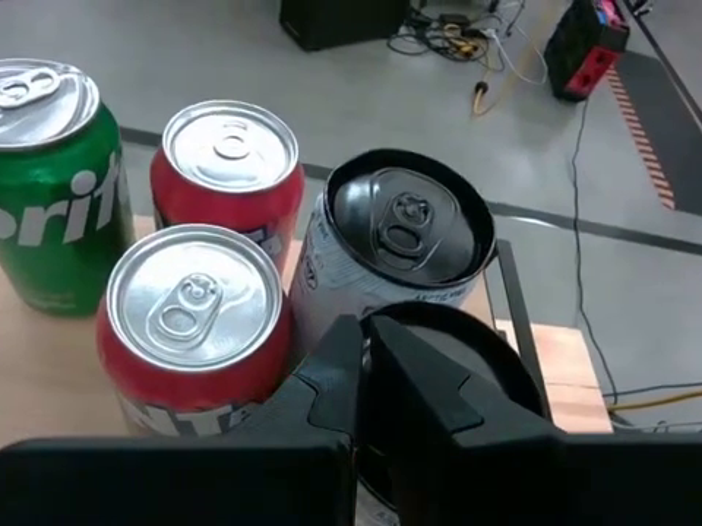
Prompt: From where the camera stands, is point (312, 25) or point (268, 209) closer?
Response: Point (268, 209)

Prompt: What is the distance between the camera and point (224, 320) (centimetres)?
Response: 14.6 centimeters

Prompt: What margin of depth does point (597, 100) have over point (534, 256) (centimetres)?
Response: 78.0 centimeters

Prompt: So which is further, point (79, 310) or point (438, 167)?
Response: Point (79, 310)

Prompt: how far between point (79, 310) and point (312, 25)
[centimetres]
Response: 214.7 centimeters

